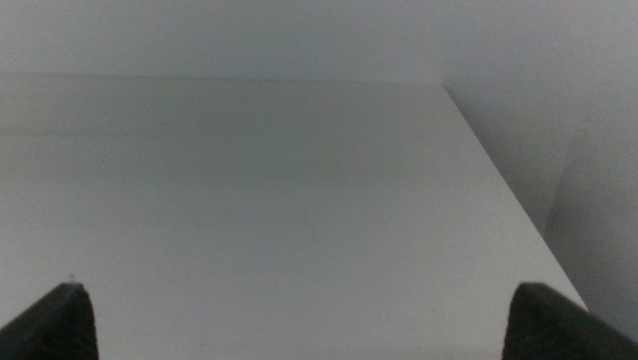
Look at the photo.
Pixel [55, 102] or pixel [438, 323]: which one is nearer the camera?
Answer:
pixel [438, 323]
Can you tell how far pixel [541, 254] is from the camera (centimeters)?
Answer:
Its depth is about 44.0 centimeters.
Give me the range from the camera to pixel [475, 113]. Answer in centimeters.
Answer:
Around 69.5 centimeters.
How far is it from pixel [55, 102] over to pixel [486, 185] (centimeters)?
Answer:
It's about 36.6 centimeters.
